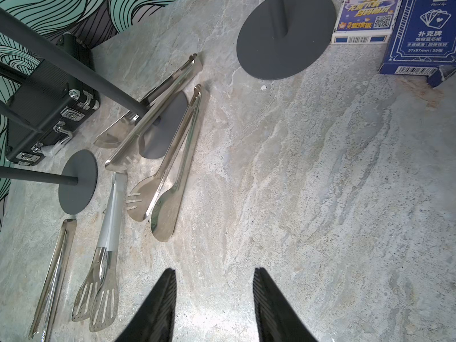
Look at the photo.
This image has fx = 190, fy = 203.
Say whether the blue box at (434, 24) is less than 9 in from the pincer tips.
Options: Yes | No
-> No
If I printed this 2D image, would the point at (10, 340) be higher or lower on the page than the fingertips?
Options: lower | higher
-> lower
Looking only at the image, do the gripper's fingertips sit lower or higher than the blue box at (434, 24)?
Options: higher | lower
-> lower
